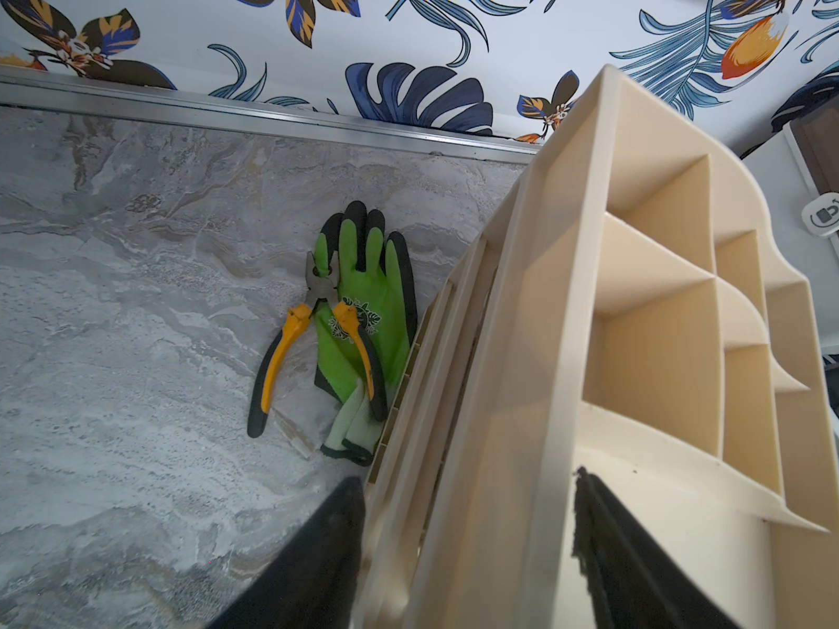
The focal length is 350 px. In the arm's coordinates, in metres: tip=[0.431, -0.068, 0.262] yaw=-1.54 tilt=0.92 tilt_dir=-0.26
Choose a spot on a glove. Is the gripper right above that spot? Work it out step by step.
Glove: at (379, 283)
Spot straight below the gripper: (472, 496)
Gap right in the picture ≈ -0.012 m
Gap up in the picture ≈ 0.159 m
Picture right, in the arm's axes = (cos(yaw), sin(yaw)) = (cos(-1.54), sin(-1.54)) = (0.031, -1.000)
Picture up, in the arm's axes = (-sin(yaw), cos(yaw)) = (1.000, 0.031)
Move = gap right × picture right + gap up × picture up = -0.012 × (0.031, -1.000) + 0.159 × (1.000, 0.031) = (0.159, 0.017) m
Goal = tip + move = (0.431, -0.068) + (0.159, 0.017) = (0.590, -0.051) m
Length of the move = √(0.159² + 0.017²) = 0.160 m
Lined up (within 0.02 m)? 0.160 ≥ 0.02, so no
